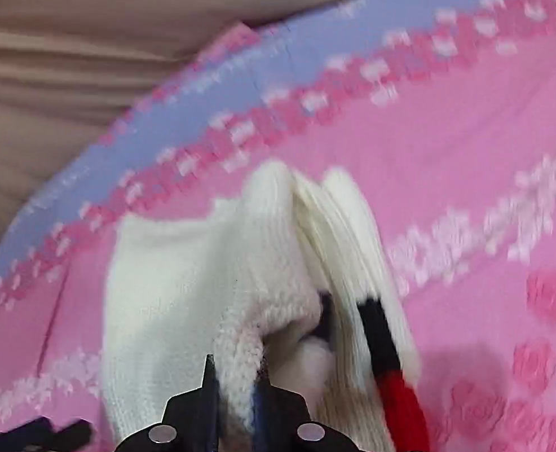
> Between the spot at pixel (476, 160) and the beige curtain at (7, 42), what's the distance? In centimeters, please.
~80.9 cm
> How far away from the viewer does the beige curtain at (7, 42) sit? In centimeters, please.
~47.6 cm
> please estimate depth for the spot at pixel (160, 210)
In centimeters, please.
~45.8 cm
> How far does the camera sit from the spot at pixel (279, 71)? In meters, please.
~0.513 m
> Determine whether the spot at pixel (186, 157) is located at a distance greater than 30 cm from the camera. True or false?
true
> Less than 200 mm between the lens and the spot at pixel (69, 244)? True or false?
false
